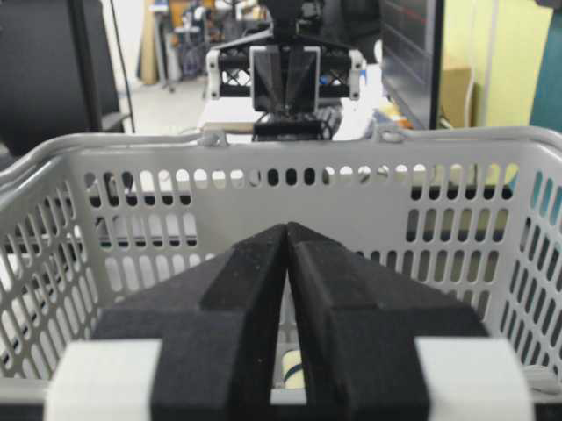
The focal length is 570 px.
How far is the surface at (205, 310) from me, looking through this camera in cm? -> 8.7 cm
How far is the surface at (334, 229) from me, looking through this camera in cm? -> 50.3 cm
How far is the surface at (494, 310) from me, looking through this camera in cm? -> 52.2 cm
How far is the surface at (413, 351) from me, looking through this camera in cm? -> 7.9 cm
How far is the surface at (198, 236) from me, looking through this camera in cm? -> 51.2 cm
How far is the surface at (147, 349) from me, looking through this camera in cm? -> 8.0 cm
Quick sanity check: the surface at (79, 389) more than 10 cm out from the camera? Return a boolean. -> False
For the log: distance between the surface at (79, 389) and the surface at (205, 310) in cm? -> 2.1 cm
